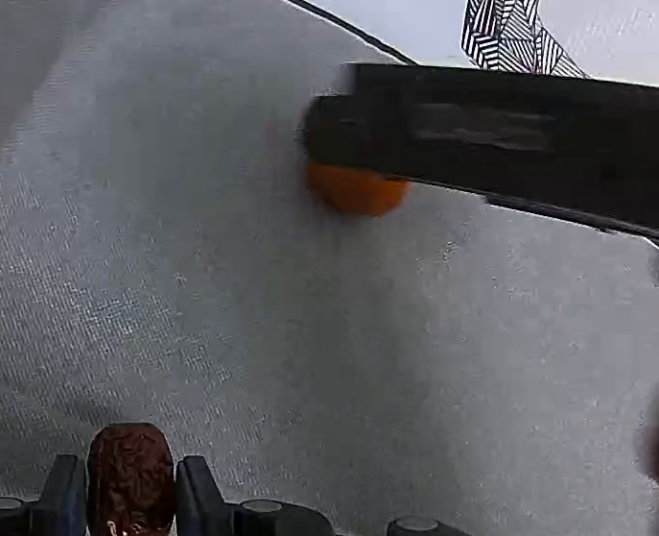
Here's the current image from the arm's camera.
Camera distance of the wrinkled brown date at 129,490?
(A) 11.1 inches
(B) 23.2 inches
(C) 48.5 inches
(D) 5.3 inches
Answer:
D
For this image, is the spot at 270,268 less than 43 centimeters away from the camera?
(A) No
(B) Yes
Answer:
B
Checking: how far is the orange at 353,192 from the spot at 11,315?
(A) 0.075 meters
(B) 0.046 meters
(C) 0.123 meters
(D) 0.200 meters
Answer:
C
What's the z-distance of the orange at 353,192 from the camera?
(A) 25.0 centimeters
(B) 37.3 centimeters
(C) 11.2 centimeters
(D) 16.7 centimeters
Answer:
A
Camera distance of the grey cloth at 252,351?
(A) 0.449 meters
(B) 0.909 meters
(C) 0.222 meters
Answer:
C
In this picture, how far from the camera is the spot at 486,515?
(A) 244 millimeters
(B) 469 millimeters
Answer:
A
